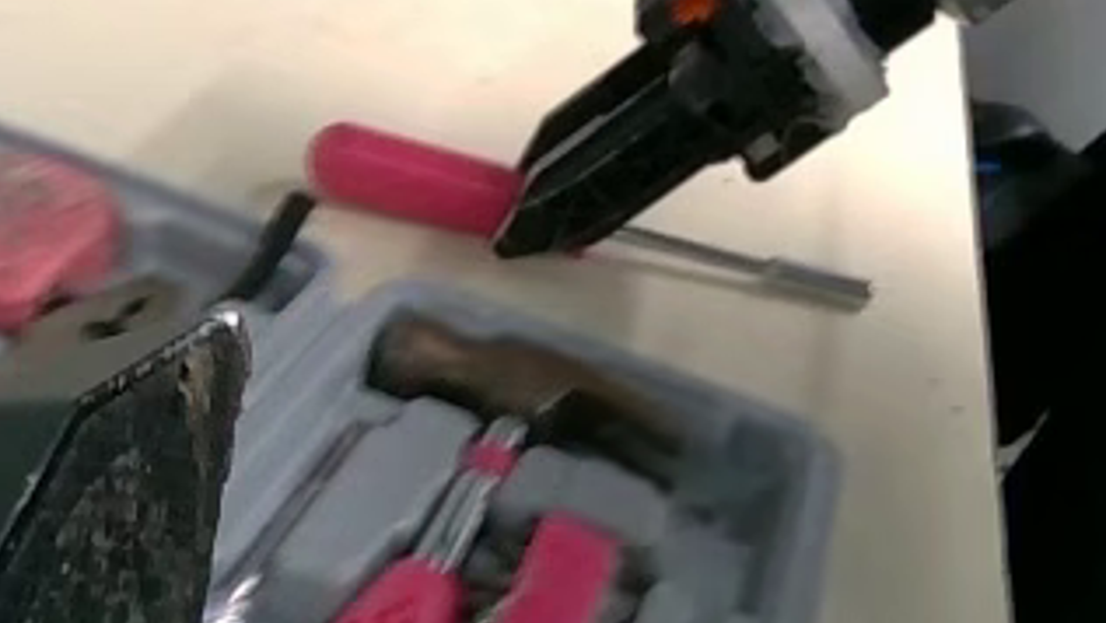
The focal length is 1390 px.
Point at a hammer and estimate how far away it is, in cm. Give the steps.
Location: (498, 376)
Edge pixels: (375, 339), (681, 441)
Size in pixels = sqrt((681 - 375)**2 + (441 - 339)**2) = 323 px
Actual size ~ 7.3 cm
Distance from the camera = focal length * actual size / size in pixels = 1390 * 7.3 / 323 = 31.4 cm
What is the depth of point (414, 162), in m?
0.393
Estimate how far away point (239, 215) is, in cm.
33.6
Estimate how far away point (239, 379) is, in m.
0.103
